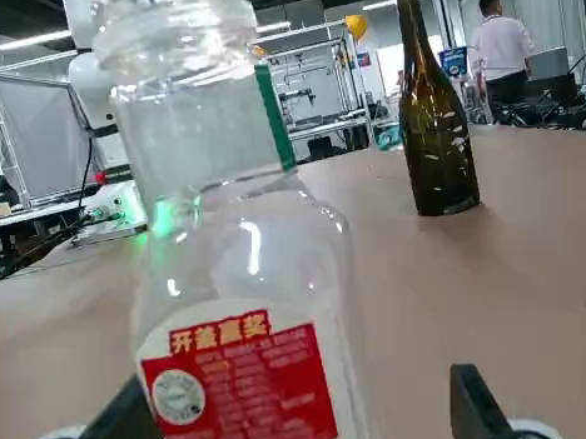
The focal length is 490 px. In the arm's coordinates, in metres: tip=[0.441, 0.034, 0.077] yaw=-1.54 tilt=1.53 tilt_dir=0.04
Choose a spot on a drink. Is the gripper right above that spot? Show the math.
Drink: at (237, 269)
Spot straight below the gripper: below the picture
Offset right in the picture ≈ 0.000 m
Offset up in the picture ≈ -0.057 m (measured in the arm's xy plane; from this camera angle, the point appears above the landing spot)
Picture right, in the arm's axes = (cos(yaw), sin(yaw)) = (cos(-1.54), sin(-1.54)) = (0.031, -1.000)
Picture up, in the arm's axes = (-sin(yaw), cos(yaw)) = (1.000, 0.031)
Move = offset right * picture right + offset up * picture up = 0.000 * (0.031, -1.000) + (-0.057) * (1.000, 0.031) = (-0.057, -0.002) m
Goal = tip + move = (0.441, 0.034) + (-0.057, -0.002) = (0.384, 0.032) m
Length of the move = sqrt((-0.057)^2 + (-0.002)^2) = 0.057 m
Lined up (within 0.02 m)? 0.057 >= 0.02, so no
